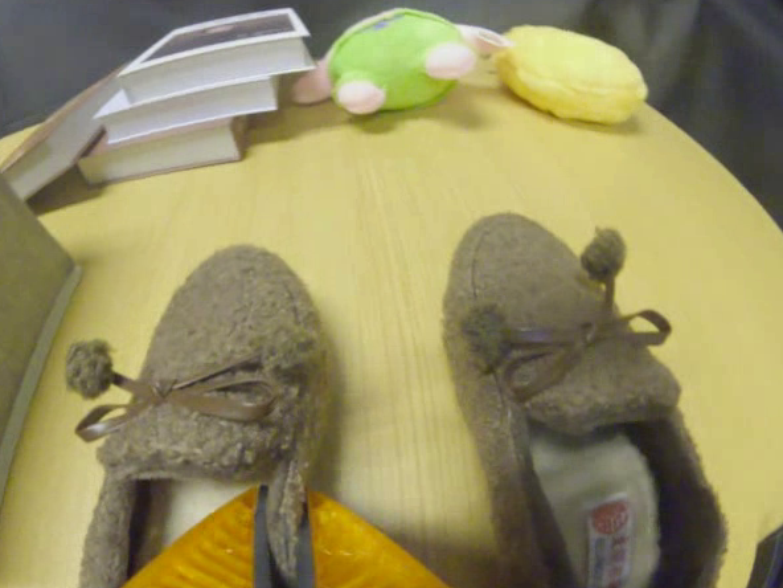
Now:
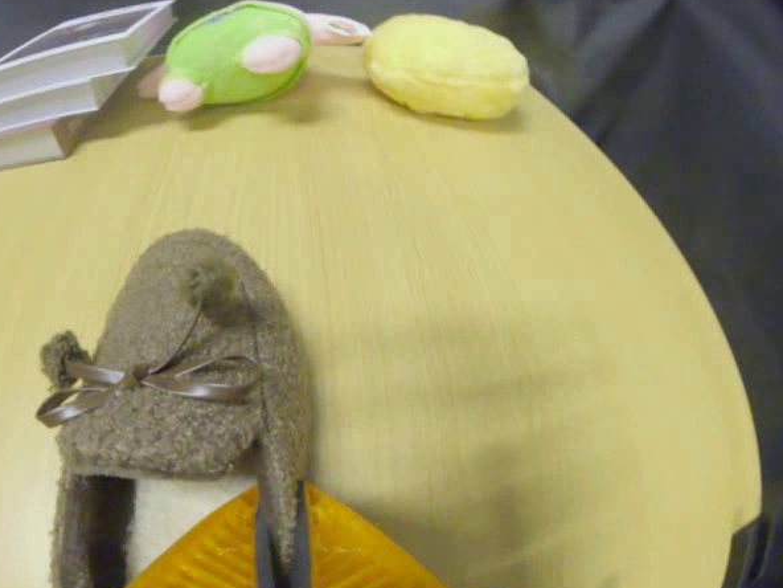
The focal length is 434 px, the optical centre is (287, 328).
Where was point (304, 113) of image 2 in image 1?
[468, 118]
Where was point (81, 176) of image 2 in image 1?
[261, 180]
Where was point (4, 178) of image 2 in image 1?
[170, 181]
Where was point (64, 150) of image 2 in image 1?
[239, 152]
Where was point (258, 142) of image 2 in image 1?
[434, 146]
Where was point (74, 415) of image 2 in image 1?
moved
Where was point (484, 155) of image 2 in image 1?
[632, 157]
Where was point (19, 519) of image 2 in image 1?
hidden
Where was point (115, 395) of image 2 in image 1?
moved
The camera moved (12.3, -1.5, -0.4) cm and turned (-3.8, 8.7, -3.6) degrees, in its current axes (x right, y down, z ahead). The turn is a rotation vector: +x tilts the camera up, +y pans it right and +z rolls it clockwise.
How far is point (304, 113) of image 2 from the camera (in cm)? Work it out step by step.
Match in image 1: (468, 118)
Lens distortion: too large to triangulate
Depth ≈ 36.1 cm
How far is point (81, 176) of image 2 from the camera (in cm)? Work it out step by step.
Match in image 1: (261, 180)
Lens distortion: too large to triangulate
Depth ≈ 32.6 cm
